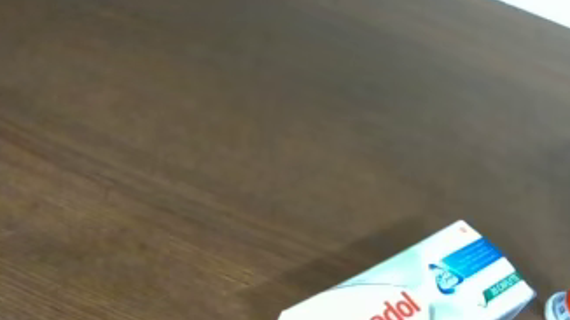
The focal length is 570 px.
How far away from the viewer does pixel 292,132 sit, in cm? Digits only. 35.4
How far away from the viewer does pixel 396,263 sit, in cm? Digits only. 25.9
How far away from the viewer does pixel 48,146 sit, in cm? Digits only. 29.8
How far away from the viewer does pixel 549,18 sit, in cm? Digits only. 57.8
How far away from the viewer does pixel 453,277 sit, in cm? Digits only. 25.9
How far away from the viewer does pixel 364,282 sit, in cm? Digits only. 24.6
